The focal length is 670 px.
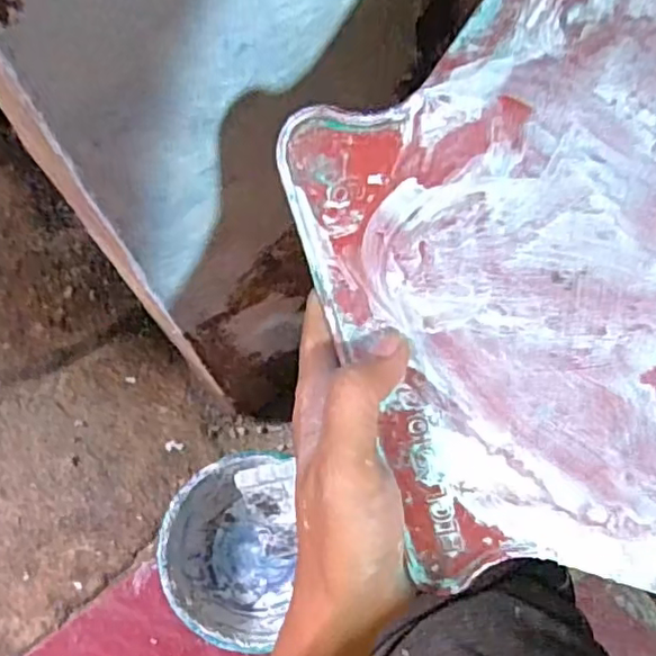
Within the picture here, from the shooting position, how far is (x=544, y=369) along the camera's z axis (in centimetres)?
23.4

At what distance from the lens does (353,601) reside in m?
0.225

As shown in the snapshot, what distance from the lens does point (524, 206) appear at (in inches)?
9.08

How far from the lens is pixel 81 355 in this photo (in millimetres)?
813

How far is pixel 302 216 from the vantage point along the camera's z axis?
251 mm

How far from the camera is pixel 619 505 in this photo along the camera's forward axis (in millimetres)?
230

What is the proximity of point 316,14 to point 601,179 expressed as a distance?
14.1cm

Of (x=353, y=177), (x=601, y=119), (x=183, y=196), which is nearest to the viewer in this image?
(x=601, y=119)

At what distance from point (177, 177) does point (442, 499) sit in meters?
0.190

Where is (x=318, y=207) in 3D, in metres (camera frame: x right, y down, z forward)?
(-0.003, -0.038, 0.250)

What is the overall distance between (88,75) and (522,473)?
0.202m

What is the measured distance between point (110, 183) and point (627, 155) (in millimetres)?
203

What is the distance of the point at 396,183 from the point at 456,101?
1.14 inches

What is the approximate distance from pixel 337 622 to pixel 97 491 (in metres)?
0.580

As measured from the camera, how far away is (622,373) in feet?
0.747

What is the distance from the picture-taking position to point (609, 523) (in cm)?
23.1

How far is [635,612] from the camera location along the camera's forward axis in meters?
0.691

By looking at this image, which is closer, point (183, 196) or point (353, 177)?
point (353, 177)

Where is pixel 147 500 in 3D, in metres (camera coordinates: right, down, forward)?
(-0.205, 0.199, 0.734)

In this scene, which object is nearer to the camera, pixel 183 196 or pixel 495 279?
pixel 495 279

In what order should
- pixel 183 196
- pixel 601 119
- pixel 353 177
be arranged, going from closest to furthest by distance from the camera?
pixel 601 119
pixel 353 177
pixel 183 196

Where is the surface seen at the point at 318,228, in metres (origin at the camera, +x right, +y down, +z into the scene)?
(-0.003, -0.031, 0.251)

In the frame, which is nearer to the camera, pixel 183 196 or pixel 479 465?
pixel 479 465
